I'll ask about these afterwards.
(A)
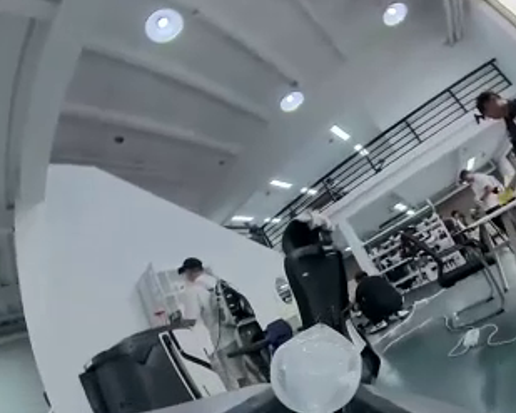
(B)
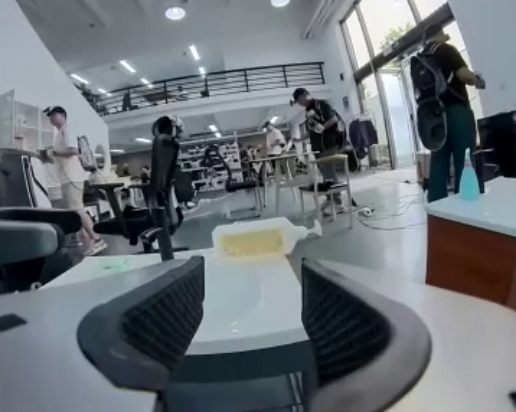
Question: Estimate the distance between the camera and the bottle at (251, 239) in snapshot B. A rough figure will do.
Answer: In camera coordinates, the bottle at (251, 239) in snapshot B has a depth of 0.6 meters.

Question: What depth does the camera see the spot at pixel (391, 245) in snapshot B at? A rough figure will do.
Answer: The distance between the lens and the spot at pixel (391, 245) in snapshot B is 1.5 meters.

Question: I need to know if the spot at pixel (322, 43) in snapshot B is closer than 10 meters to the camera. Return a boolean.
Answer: true

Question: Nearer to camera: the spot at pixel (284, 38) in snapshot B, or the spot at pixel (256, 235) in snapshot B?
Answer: Looking at the spot at pixel (284, 38) in snapshot B and the spot at pixel (256, 235) in snapshot B, what sits nearer the lens is the spot at pixel (256, 235) in snapshot B.

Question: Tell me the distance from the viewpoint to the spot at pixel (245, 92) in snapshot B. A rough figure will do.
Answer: The camera sees the spot at pixel (245, 92) in snapshot B at a depth of 5.7 meters.

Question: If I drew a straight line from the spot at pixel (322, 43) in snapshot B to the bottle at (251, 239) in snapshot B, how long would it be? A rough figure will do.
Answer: The vector from the spot at pixel (322, 43) in snapshot B to the bottle at (251, 239) in snapshot B has a length of 7.5 meters.

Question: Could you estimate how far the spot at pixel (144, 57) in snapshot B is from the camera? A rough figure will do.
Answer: The spot at pixel (144, 57) in snapshot B lies at roughly 5.2 meters from the camera.

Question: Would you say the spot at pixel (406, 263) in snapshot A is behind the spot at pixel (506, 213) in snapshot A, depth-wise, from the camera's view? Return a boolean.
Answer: true

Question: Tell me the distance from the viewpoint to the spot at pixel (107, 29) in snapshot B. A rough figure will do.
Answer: From the look of it, the spot at pixel (107, 29) in snapshot B is 4.2 meters from the camera.

